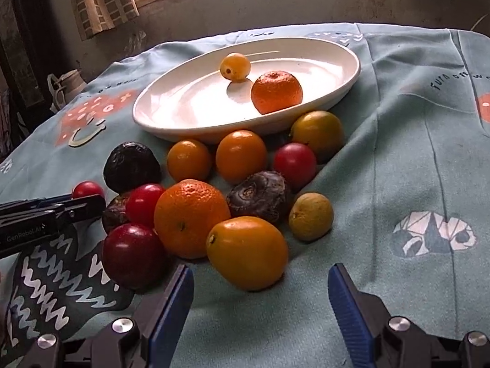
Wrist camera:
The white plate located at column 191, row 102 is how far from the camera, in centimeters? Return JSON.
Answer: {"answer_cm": 32.1}
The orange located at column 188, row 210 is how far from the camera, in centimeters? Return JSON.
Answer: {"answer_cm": 14.7}
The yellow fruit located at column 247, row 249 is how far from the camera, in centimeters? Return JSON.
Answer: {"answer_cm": 13.2}
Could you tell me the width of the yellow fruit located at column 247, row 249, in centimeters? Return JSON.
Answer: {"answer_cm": 4.2}
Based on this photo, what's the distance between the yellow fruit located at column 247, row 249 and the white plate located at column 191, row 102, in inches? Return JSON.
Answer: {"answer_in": 9.8}
